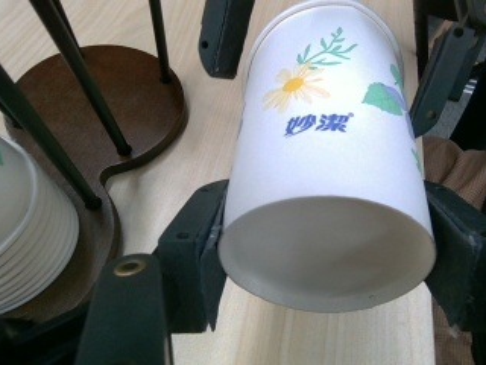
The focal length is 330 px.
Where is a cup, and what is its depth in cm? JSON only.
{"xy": [328, 161], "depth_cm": 6.3}
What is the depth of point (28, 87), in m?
0.21
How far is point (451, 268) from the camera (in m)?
0.07
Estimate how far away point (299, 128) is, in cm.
6.8
